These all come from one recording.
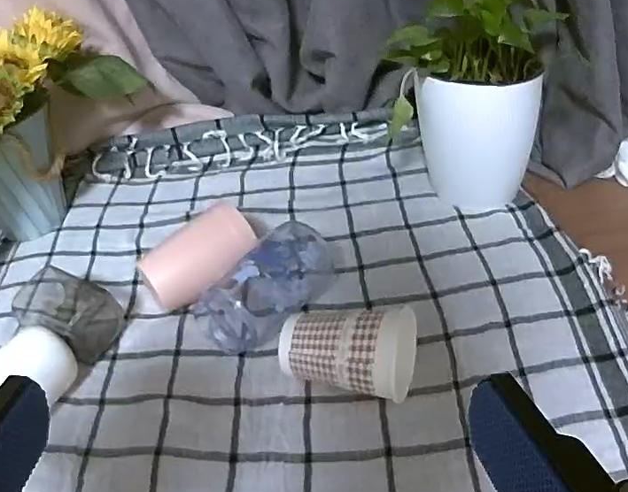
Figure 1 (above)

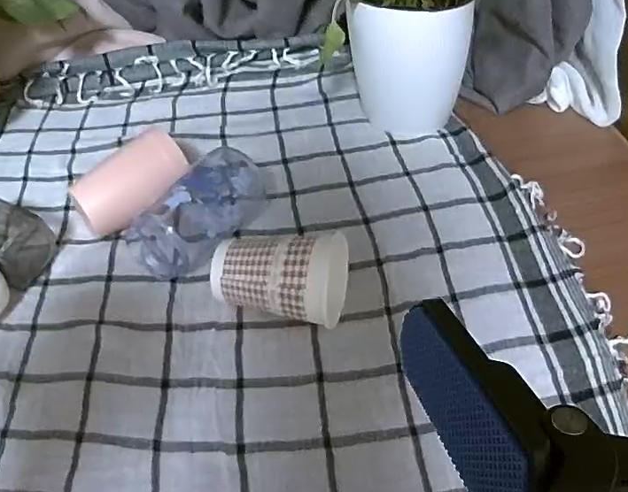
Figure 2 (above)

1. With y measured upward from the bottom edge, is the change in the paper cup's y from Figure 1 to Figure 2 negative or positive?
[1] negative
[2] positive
[2]
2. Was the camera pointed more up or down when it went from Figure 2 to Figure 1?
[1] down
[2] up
[2]
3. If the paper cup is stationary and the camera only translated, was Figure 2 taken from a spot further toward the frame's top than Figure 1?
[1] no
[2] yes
[1]
